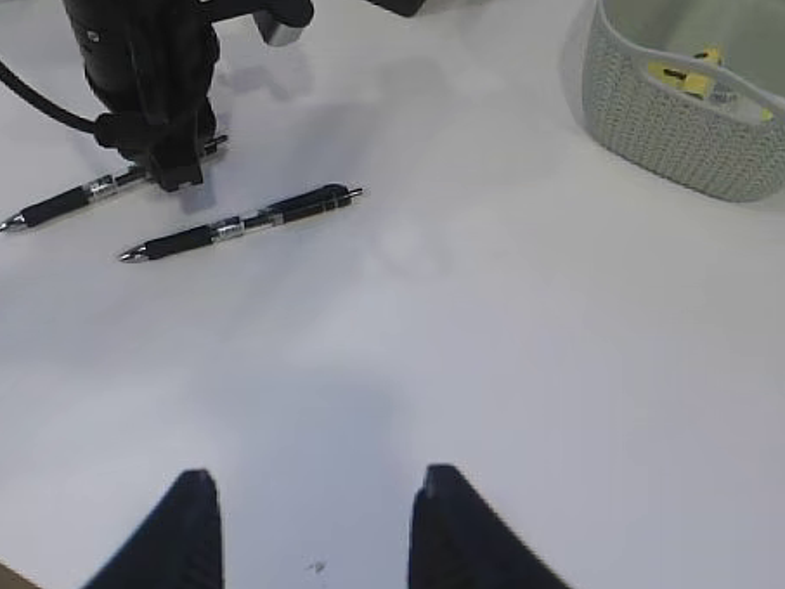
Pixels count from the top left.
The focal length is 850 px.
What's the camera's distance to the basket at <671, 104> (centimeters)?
45.3cm
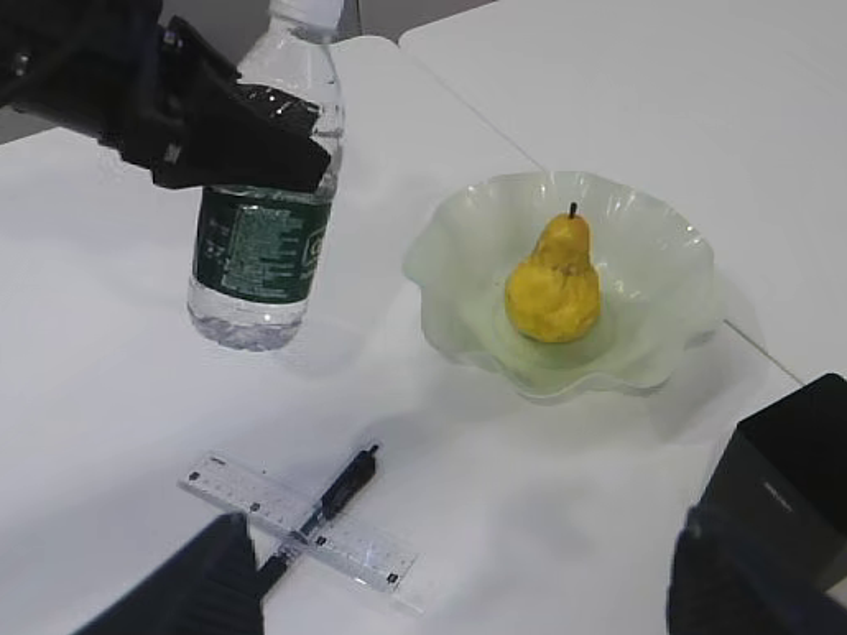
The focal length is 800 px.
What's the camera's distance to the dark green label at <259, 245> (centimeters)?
37.1cm
